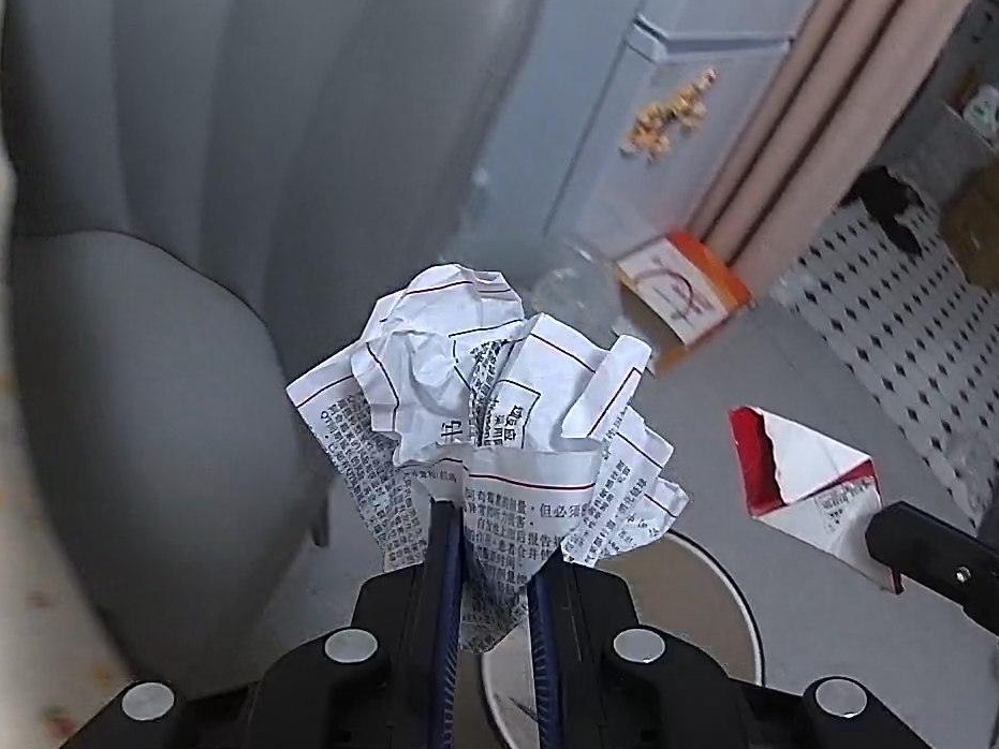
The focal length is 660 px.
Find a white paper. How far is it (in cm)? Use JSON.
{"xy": [485, 406], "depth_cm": 11.6}
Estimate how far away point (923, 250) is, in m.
1.914
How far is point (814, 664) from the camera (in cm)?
90.6
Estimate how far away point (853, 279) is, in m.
1.623
